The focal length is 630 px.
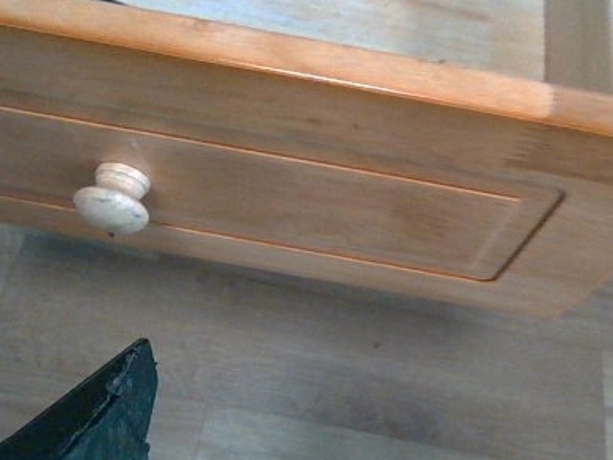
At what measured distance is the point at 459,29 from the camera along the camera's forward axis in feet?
1.014

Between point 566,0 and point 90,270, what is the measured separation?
1.458ft

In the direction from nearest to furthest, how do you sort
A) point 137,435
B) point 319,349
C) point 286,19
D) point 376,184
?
point 137,435
point 376,184
point 286,19
point 319,349

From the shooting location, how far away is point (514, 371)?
0.531 m

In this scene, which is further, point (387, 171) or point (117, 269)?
point (117, 269)

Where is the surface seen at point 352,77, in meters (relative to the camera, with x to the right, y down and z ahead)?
(0.012, -0.040, 0.162)

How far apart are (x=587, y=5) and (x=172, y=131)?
180mm

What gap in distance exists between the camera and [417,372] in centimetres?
53.0

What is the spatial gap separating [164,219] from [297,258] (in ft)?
0.186

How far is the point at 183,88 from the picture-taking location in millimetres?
177

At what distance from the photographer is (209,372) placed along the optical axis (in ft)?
1.734

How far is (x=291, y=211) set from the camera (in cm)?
22.9

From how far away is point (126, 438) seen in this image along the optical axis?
0.092 m

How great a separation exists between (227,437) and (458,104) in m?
0.412

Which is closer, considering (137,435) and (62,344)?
(137,435)

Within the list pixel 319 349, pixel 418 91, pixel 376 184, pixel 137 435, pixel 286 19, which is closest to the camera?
pixel 137 435

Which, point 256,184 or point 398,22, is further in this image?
point 398,22

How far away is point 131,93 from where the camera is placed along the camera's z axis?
0.184 metres

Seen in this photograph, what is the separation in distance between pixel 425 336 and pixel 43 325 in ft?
1.066

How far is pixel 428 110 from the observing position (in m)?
0.164

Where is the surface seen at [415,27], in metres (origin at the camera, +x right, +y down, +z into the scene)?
(0.055, -0.102, 0.309)

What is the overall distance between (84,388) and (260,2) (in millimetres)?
263

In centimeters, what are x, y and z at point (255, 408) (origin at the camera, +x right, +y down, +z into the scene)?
(-4.1, 14.6, 51.6)
